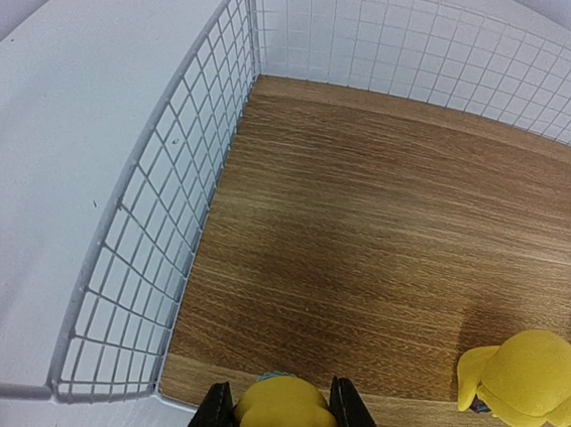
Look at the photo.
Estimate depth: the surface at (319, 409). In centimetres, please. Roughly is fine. Approximately 8 cm.
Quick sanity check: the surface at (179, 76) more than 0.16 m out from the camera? No.
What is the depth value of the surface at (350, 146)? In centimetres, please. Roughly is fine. Approximately 18 cm.
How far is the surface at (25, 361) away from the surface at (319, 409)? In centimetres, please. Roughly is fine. Approximately 17 cm.
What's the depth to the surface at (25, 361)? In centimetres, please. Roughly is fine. Approximately 14 cm.
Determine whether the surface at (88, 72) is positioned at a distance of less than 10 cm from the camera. No.
